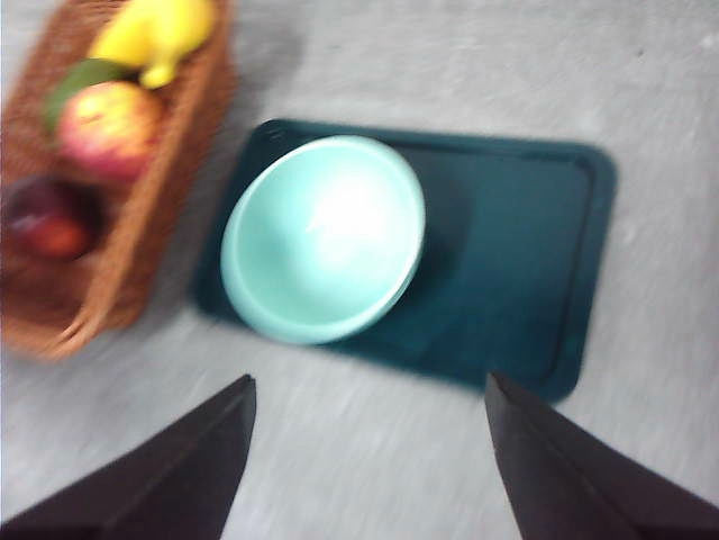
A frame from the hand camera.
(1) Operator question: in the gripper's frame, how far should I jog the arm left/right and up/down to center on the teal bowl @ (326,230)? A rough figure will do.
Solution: 0.03 m to the left, then 0.03 m down
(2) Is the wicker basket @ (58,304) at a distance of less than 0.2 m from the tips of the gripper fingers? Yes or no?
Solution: no
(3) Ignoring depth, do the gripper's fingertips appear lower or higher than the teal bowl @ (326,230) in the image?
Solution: lower
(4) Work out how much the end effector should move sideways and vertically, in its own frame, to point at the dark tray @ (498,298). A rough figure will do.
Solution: 0.08 m to the right, then 0.05 m down
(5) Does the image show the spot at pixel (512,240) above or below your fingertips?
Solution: above
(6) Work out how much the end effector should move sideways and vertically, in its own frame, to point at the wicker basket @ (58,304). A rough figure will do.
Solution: 0.24 m to the left, then 0.10 m down
